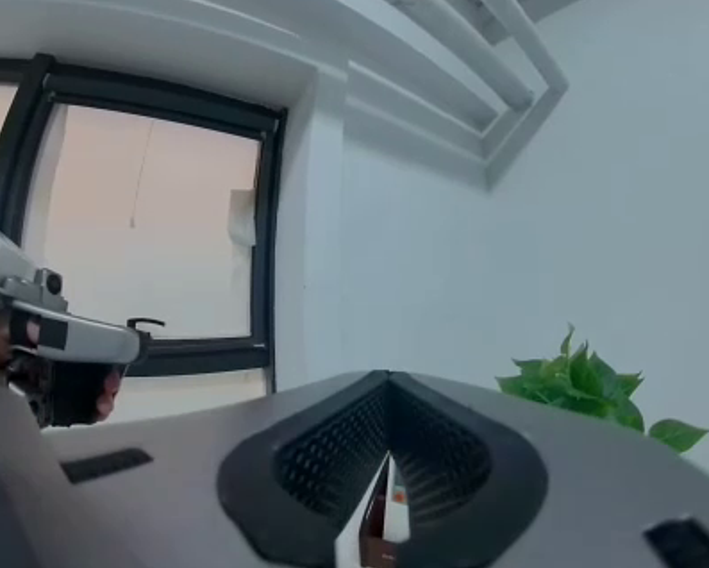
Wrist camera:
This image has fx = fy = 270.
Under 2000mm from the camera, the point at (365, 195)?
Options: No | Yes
Yes
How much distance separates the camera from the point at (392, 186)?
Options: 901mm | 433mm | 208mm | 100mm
901mm
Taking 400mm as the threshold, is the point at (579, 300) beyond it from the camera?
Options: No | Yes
Yes
